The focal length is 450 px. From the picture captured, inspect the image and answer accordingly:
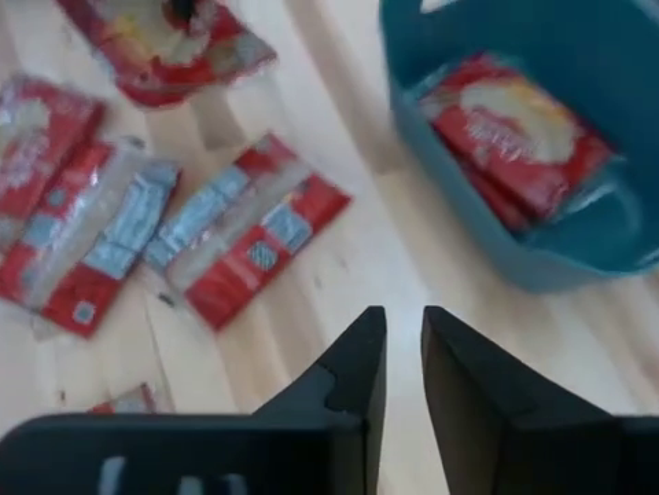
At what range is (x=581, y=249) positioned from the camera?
38.0 cm

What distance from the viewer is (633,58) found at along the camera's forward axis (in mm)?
355

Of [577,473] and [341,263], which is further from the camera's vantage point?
[341,263]

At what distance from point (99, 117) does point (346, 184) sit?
0.246m

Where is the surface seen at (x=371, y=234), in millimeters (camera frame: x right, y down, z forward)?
(38, -12, 399)

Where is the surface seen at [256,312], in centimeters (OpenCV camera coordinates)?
(-6.0, 5.4, 37.5)

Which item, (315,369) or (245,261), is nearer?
(315,369)

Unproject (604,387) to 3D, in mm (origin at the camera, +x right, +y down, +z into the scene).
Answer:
(221, 112, 340)

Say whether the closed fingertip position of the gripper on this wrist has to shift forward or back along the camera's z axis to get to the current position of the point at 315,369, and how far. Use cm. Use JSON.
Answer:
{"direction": "back", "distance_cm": 3.5}

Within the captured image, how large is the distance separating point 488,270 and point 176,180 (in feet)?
0.947

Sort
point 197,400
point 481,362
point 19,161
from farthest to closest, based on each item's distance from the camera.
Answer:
point 19,161, point 197,400, point 481,362

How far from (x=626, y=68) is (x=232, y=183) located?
0.357 m

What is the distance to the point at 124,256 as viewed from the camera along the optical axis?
0.382m

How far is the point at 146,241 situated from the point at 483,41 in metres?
0.379

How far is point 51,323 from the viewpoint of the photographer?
0.377 meters

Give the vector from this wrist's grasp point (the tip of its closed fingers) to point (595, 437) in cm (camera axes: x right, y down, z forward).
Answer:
(0.5, -0.2, -7.0)

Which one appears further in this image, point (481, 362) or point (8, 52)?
point (8, 52)

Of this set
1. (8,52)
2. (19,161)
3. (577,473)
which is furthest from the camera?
(8,52)

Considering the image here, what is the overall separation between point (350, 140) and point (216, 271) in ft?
0.592

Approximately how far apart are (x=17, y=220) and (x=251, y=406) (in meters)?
0.251

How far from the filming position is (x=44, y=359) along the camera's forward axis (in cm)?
36.6

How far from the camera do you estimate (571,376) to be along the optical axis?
0.345 metres

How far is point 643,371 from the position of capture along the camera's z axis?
343mm

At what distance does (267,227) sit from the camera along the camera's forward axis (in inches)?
15.21

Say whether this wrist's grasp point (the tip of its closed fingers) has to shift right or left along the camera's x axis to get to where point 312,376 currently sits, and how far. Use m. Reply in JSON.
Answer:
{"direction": "left", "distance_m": 0.021}

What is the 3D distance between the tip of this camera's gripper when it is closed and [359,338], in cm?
2.6

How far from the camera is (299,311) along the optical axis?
1.228 ft
